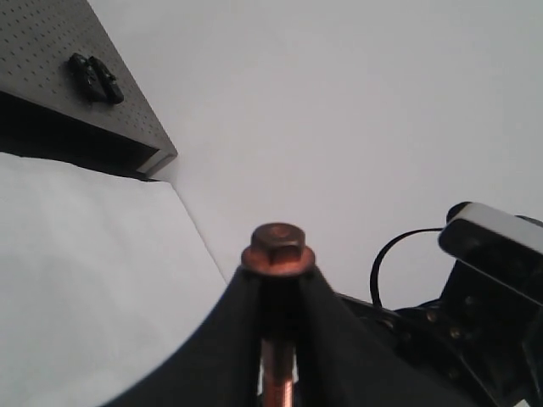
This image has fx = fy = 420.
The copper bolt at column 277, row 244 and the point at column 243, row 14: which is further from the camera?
The point at column 243, row 14
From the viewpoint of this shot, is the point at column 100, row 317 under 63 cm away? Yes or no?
Yes
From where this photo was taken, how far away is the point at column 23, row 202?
49.8 cm
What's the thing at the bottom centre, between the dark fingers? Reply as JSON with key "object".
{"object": "copper-coloured flanged bolt"}
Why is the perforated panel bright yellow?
It isn't, it's grey.
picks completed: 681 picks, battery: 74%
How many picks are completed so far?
681 picks have been completed.
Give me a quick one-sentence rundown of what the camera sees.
A copper-coloured flanged bolt is held upright between dark gripper fingers, with a white surface, a grey perforated panel and black equipment behind it.
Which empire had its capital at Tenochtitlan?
The Aztec Empire
